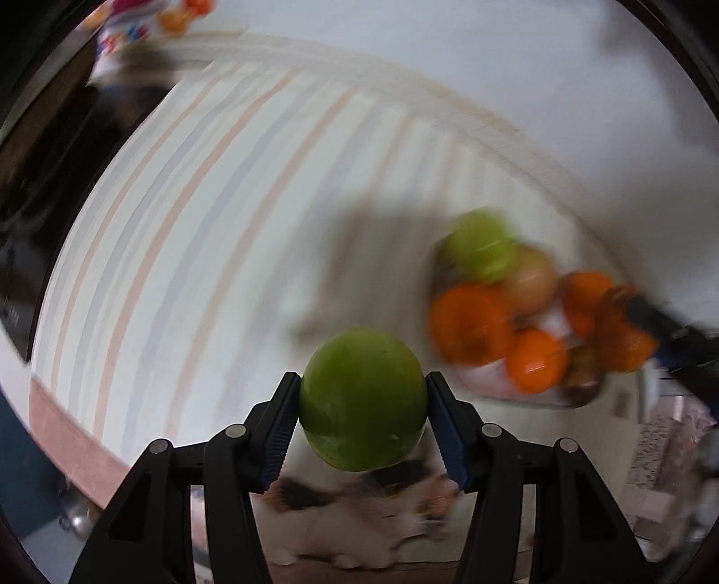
Operator: Are the camera and the tray near <489, 384> separated by more than 4.5 in? Return a boolean.
Robot: True
Operator: camera to the cat-print mat near <360, 516> distance pls
In inches, please.
Robot: 7.2 in
Operator: What distance separates the green round fruit near <362, 397> from the camera, in inches?
Robot: 3.5 in
Operator: Next, the distance between the striped cloth near <188, 216> and the green round fruit near <362, 397>. In inches, please.
Robot: 8.2 in
Operator: How far does the striped cloth near <188, 216> lie from the point of view of this shot, in inches?
Robot: 7.6 in
